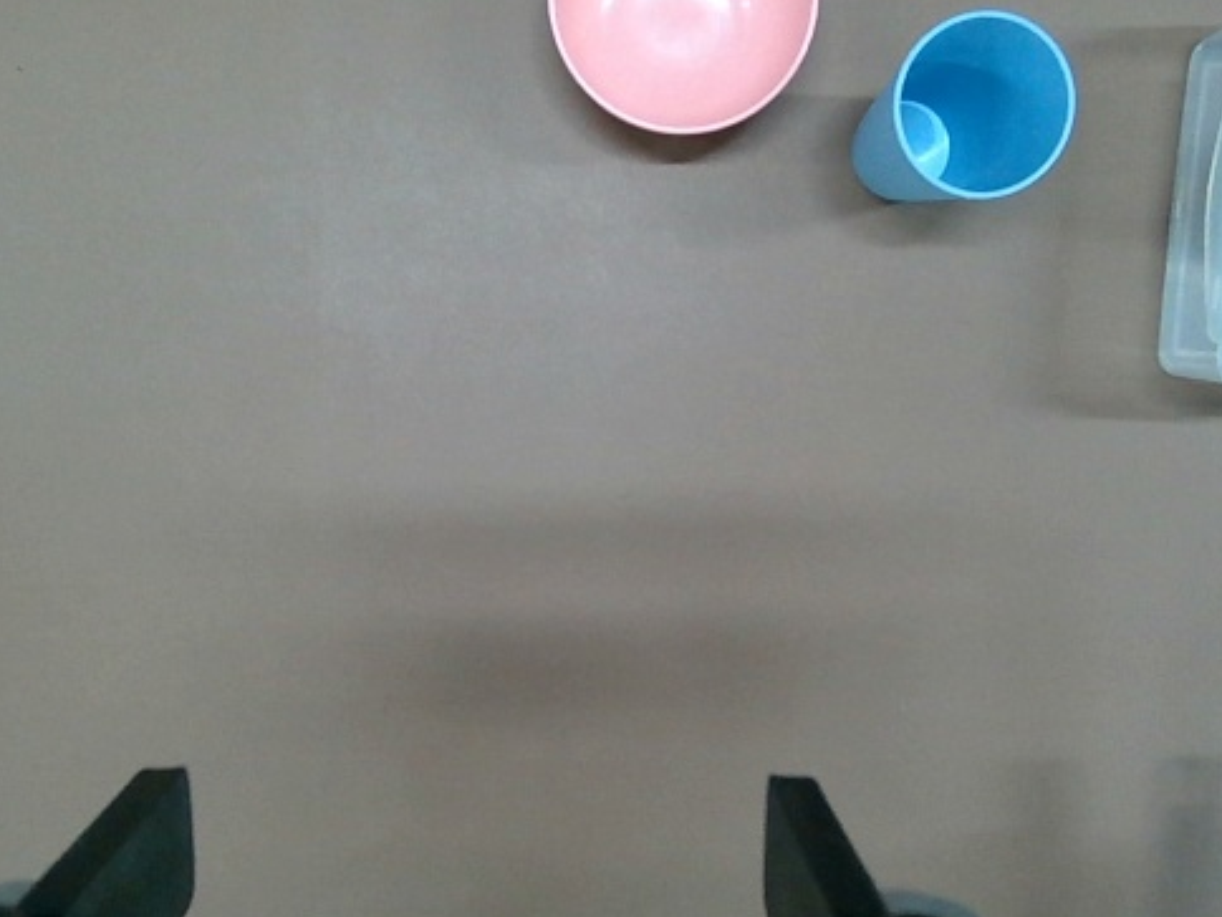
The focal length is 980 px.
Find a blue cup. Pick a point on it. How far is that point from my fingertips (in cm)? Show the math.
Where the fingertips would meet: at (487, 797), depth: about 16.4 cm
Blue cup: at (975, 114), depth: about 50.7 cm
Forward = object depth - fingertip depth = 50.7 - 16.4 = 34.3 cm
Right of the fingertips: about 23.2 cm
Down from the fingertips: about -23.0 cm
Total distance = sqrt(forward^2 + right^2 + down^2) = sqrt(34.3^2 + 23.2^2 + (-23.0)^2) = 47.4 cm
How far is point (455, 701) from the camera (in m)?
0.57
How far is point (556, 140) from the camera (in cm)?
54.1
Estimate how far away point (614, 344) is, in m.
0.55
